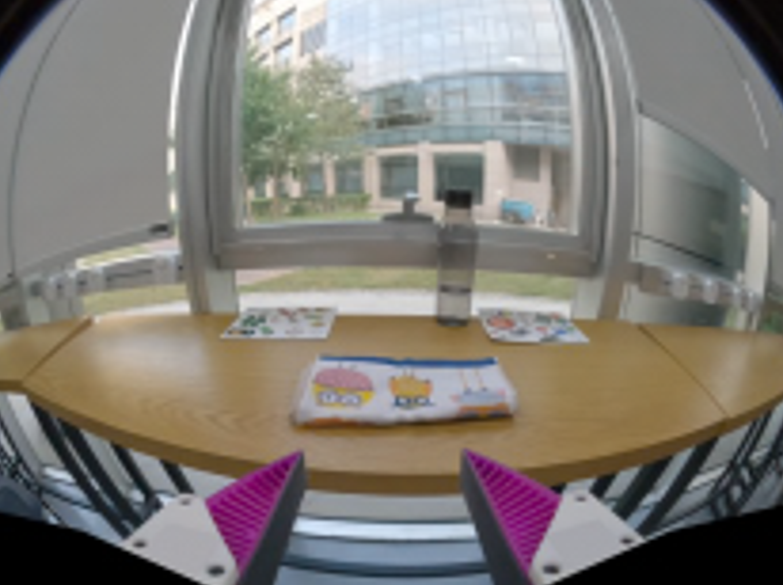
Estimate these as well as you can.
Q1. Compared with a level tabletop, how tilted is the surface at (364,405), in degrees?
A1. 2

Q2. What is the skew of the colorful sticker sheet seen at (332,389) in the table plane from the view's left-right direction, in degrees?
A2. 3

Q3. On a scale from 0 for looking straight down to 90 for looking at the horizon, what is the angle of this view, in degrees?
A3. 71

